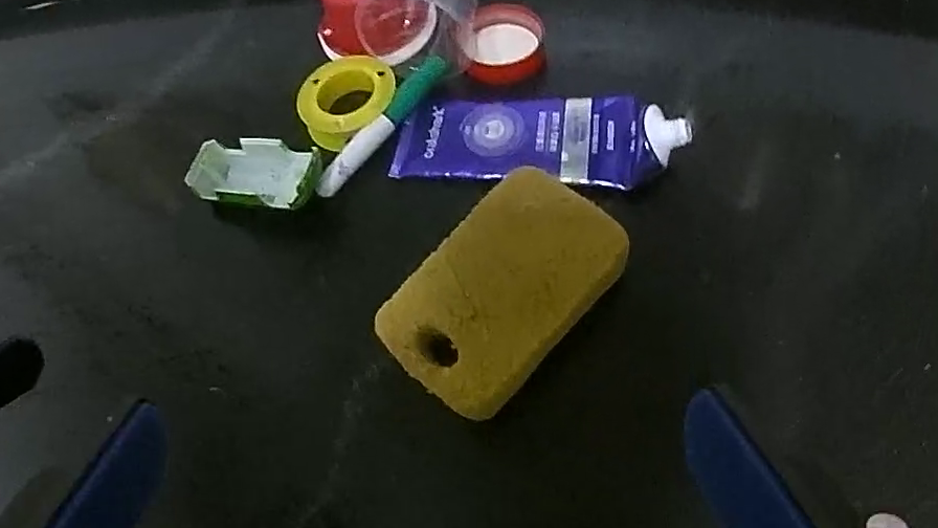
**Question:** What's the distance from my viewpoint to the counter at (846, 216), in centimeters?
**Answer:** Around 27.6 centimeters

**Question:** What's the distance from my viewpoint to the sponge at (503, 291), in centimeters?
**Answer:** Around 26.1 centimeters

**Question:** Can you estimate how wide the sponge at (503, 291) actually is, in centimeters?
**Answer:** Around 6.7 centimeters

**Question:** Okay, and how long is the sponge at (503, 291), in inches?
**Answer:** Around 4.2 inches

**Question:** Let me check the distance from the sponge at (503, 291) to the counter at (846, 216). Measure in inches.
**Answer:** Around 7.2 inches

